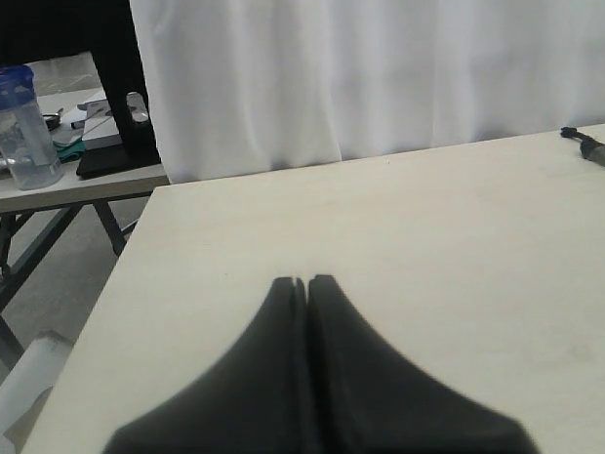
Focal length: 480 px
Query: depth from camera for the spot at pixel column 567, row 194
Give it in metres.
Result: 0.534
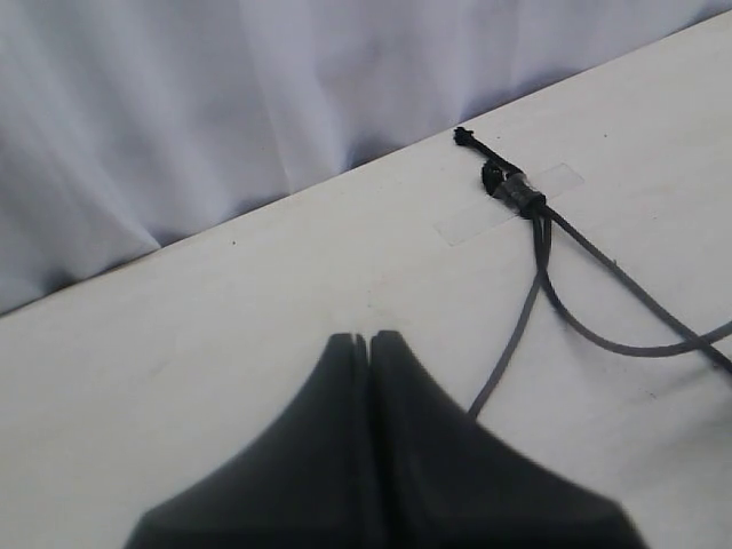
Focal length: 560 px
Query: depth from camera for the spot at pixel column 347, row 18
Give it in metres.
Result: 0.451
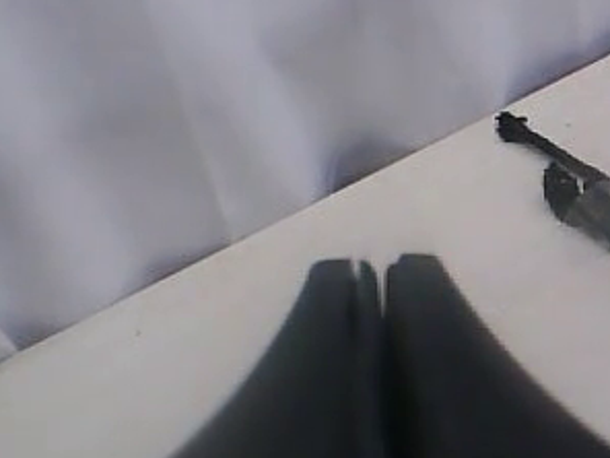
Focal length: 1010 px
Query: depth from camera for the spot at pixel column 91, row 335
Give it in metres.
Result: 0.584
